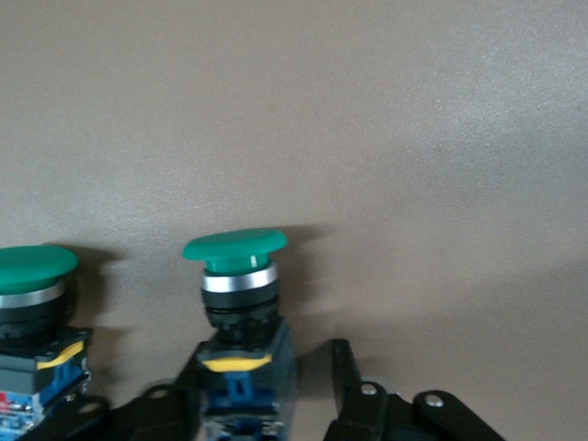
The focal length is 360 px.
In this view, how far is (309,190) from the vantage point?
0.147 meters

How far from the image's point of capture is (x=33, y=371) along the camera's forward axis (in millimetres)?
143

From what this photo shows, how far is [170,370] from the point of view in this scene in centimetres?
16.4

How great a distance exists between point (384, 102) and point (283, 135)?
42 millimetres

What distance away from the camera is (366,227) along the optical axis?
0.146 meters

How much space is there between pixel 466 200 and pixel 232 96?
0.340 ft

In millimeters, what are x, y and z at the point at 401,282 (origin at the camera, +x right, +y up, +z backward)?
(43, -24, -146)

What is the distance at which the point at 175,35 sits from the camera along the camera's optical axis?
148mm

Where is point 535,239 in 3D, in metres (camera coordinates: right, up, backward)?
(0.093, -0.006, -0.138)

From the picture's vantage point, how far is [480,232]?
14.0 cm

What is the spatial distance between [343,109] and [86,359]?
0.164 m

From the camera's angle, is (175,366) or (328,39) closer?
(328,39)

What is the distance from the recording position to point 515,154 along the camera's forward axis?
5.35 inches

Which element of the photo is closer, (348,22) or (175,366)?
(348,22)

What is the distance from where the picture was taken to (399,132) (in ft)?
0.461
